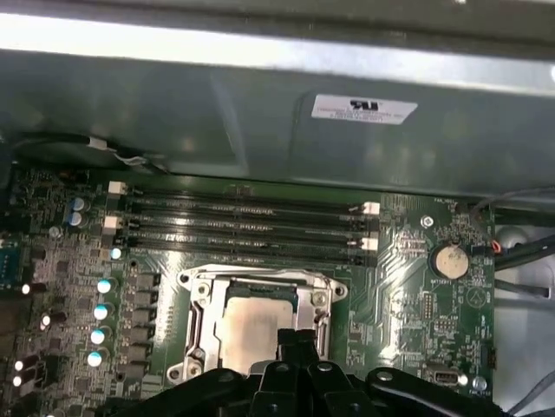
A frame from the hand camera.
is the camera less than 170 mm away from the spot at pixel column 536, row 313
nope
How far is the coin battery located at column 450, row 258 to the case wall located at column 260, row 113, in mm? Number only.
155
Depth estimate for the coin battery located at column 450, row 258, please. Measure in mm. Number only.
206
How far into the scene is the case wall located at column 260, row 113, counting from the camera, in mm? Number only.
116
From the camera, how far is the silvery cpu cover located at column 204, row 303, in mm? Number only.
203
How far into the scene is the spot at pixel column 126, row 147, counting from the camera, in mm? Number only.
181
